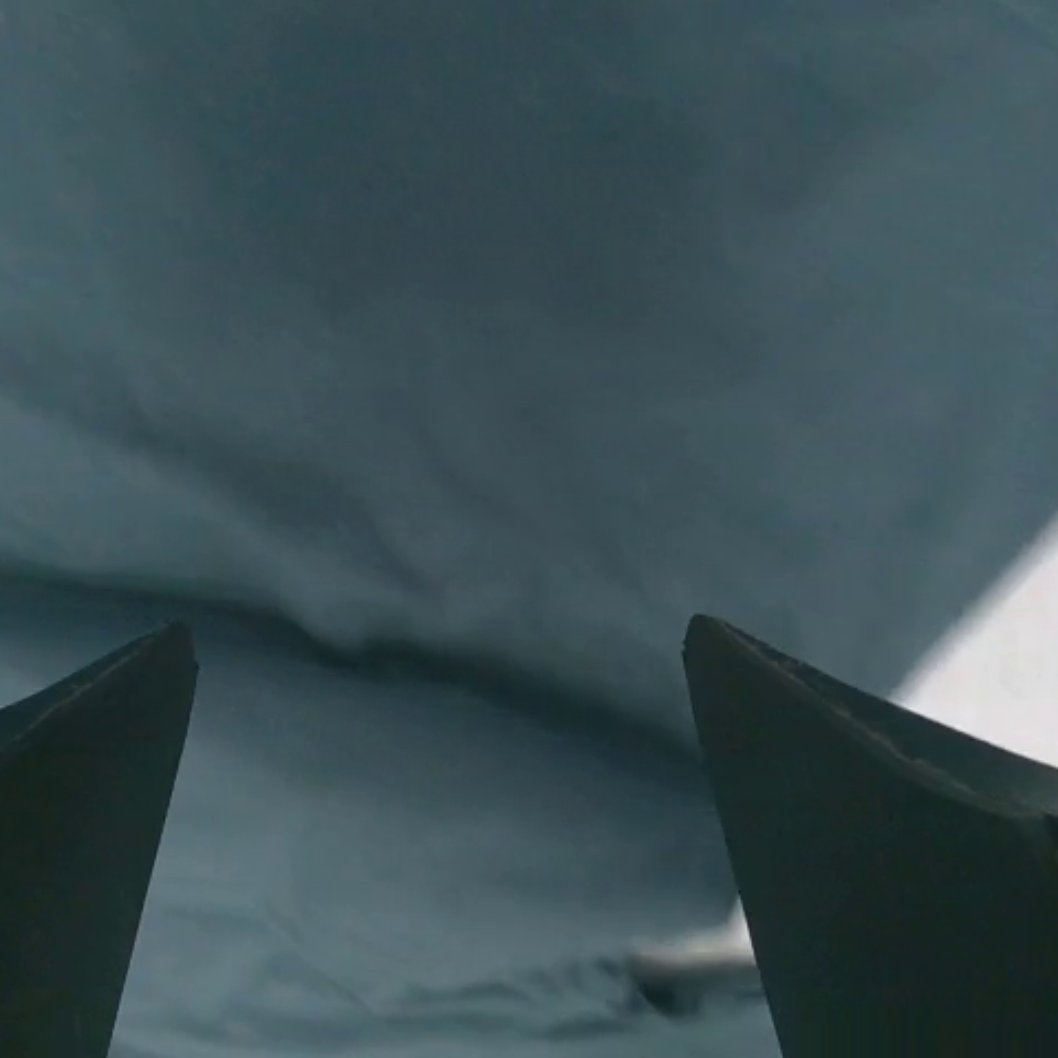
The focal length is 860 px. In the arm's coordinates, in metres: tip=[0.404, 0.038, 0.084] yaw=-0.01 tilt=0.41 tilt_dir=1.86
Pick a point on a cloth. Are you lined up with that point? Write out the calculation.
Cloth: pixel (400, 642)
Where the gripper would land: (476, 481)
Error right in the picture ≈ -0.020 m
Error up in the picture ≈ -0.050 m
Picture right, in the arm's axes = (cos(yaw), sin(yaw)) = (cos(-0.01), sin(-0.01)) = (1.000, -0.010)
Picture up, in the arm's axes = (-sin(yaw), cos(yaw)) = (0.010, 1.000)
Move = error right × picture right + error up × picture up = -0.020 × (1.000, -0.010) + (-0.050) × (0.010, 1.000) = (-0.021, -0.050) m
New position = tip + move = (0.404, 0.038) + (-0.021, -0.050) = (0.383, -0.012) m
Distance to move = √((-0.021)² + (-0.050)²) = 0.054 m
Lined up (within 0.02 m)? 0.054 ≥ 0.02, so no
